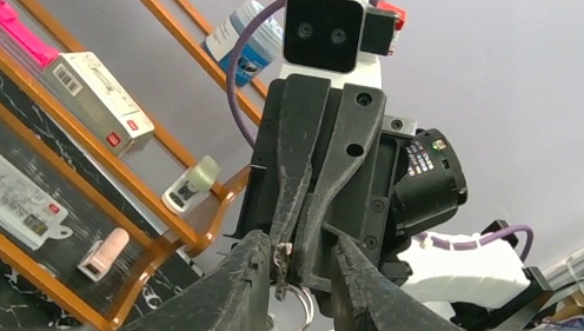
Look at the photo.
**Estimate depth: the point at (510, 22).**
around 67.4 centimeters

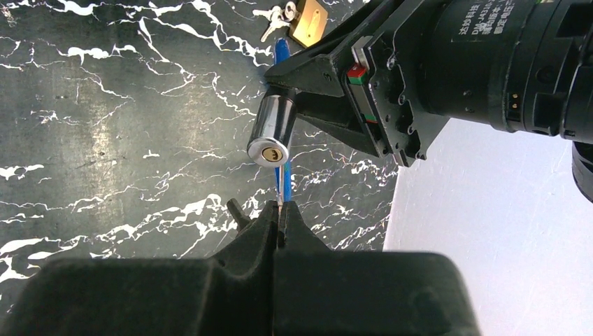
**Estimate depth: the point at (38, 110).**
around 23.9 centimeters

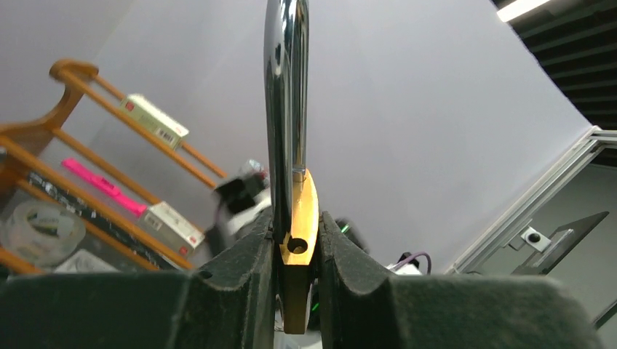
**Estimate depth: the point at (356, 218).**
around 81.2 centimeters

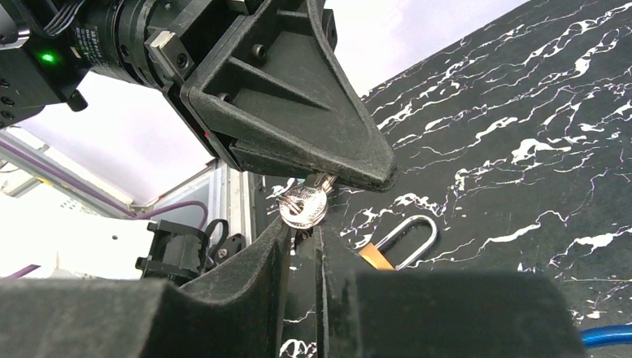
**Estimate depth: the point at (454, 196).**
around 41.3 centimeters

